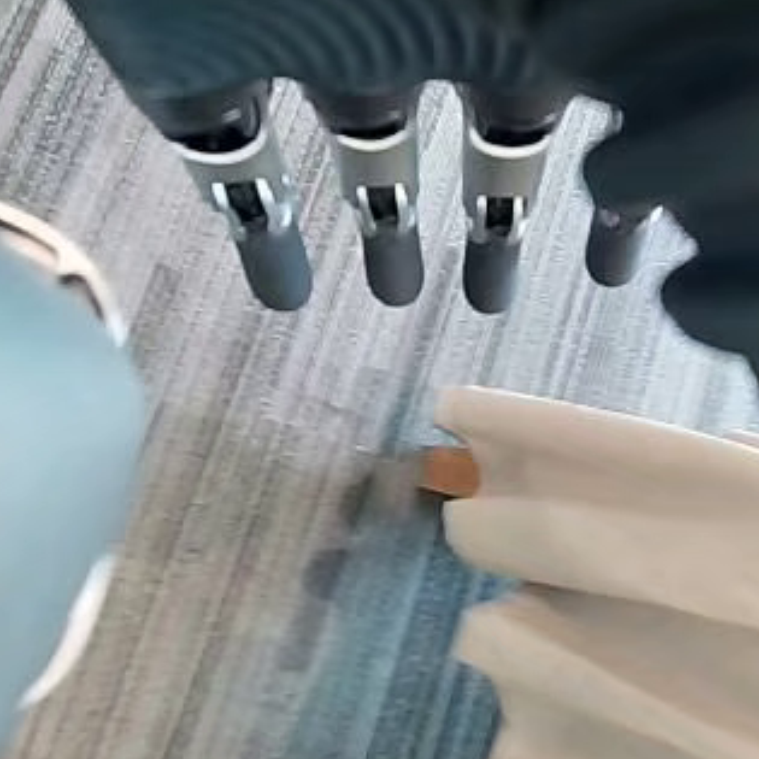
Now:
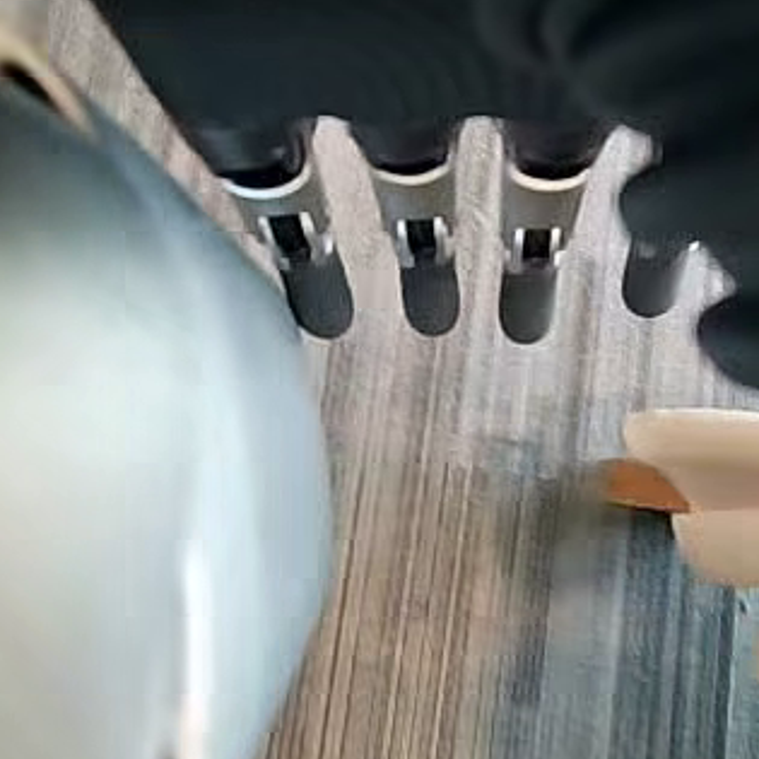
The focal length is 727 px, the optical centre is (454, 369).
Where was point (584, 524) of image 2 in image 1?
[392, 504]
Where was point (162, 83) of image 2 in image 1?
on the gripper
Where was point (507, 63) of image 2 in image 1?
on the gripper
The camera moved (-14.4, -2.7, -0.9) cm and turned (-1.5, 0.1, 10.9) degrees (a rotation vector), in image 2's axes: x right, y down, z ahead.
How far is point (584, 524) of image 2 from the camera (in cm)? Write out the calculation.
Same point in image 1: (392, 504)
Lens distortion: small
With the camera's turn undone = (392, 504) rotated by (1.5, -0.1, -10.9) degrees = (416, 494)
Parallax in x = 416 - 584 = -168 px
Pixels from centre = 416 - 454 = -38 px
Depth = (focal length · move right - pixels from centre · move ahead) / parallax = (727 · (-14.4) - (-38) · (-0.9)) / (-168) = (-10468.8 - 34.2) / (-168) = -10503 / (-168) = 62.5 cm
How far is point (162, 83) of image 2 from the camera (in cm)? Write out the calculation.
Same point in image 1: it moves with the camera, so can't triangulate
Depth ≈ 9.1 cm
